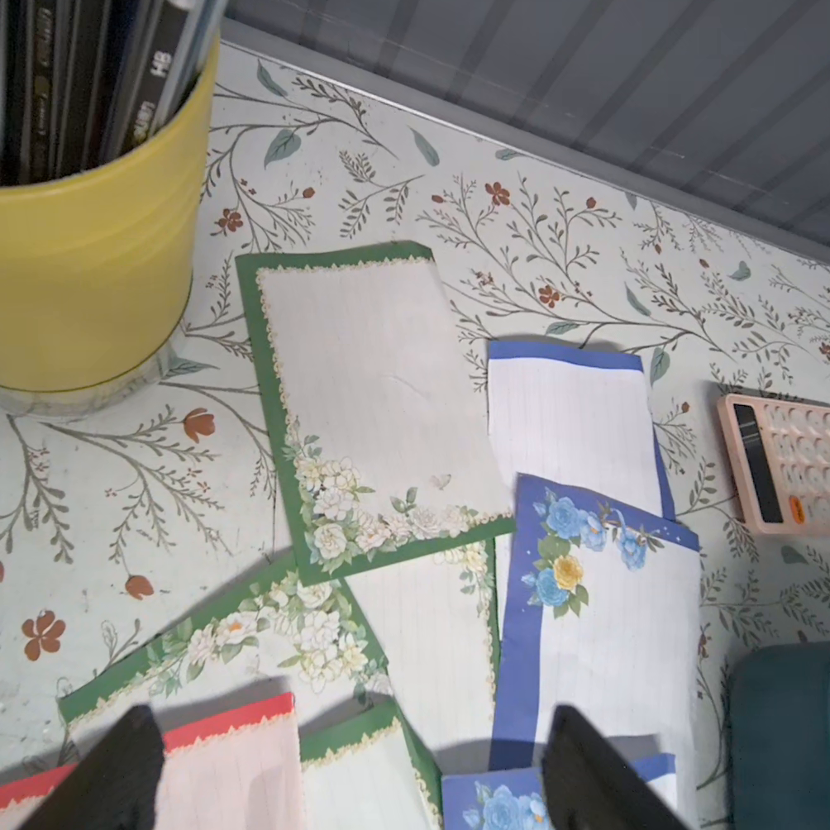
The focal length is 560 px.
Prompt: Check the distance from my fingertips to the pink calculator.
Response: About 413 mm from the pink calculator.

Prompt: Please give the horizontal and the vertical move that line up the jaws with the yellow pencil cup.
Response: 79 mm left and 53 mm up, roughly.

Prompt: Determine the axial distance between the fingertips and the yellow pencil cup.
Response: 80 mm more.

Prompt: fingers to the sheet located at column 391, row 488 how far
Response: The fingertips are 197 mm from the sheet located at column 391, row 488.

